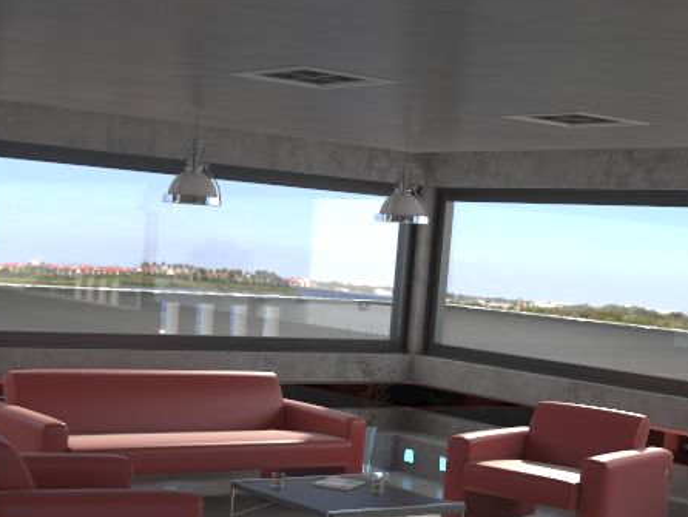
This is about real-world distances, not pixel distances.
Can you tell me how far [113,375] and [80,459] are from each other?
97.4 inches

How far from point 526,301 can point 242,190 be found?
2.52 metres

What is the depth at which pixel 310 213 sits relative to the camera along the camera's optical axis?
11.7m

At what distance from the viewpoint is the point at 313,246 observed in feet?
38.4

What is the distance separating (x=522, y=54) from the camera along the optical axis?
5377mm

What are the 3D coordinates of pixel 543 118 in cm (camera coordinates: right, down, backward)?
(109, -76, -774)

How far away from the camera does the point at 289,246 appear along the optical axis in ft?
37.9

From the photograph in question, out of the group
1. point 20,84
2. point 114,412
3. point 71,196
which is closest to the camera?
point 20,84

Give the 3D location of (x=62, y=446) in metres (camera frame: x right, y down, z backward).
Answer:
(-1.74, 1.16, -8.31)

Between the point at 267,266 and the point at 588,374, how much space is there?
274 cm

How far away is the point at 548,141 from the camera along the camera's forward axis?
29.7 feet

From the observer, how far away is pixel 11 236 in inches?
392

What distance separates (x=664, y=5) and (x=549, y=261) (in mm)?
7201

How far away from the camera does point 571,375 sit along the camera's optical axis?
11.0m

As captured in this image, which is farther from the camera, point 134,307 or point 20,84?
point 134,307

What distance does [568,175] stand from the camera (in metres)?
11.0

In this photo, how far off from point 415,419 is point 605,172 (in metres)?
2.87

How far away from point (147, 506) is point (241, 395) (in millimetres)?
3937

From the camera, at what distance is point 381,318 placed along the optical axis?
40.1 feet

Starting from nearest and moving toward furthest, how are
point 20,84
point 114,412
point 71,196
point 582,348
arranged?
point 20,84 < point 114,412 < point 71,196 < point 582,348

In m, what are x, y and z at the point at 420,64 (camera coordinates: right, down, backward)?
(0.31, -0.80, -5.80)

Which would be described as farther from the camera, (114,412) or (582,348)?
(582,348)
